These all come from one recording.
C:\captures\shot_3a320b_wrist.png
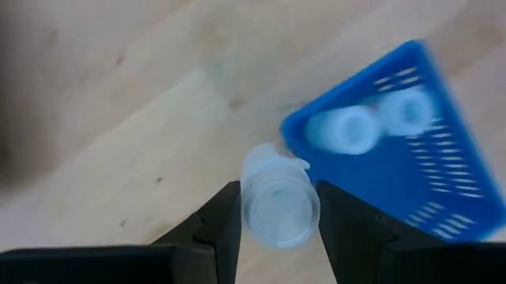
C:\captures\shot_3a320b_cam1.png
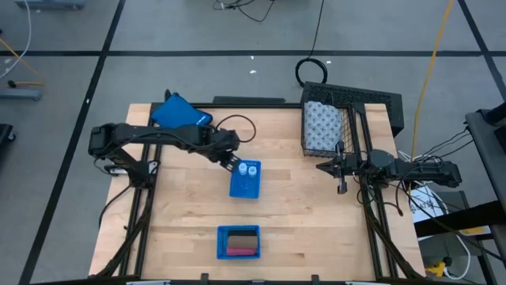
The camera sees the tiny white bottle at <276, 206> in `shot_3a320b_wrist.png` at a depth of 10 cm.
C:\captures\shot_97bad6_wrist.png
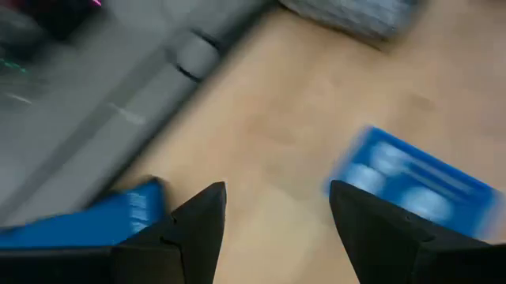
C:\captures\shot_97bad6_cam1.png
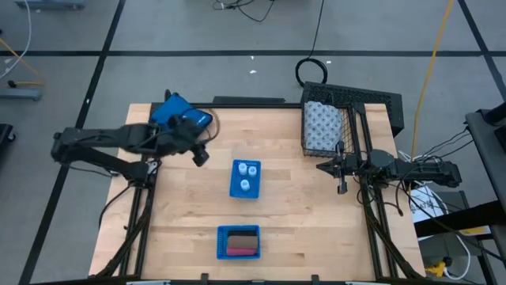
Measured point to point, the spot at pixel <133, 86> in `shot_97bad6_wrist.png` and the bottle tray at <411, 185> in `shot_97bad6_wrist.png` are 49 cm apart.
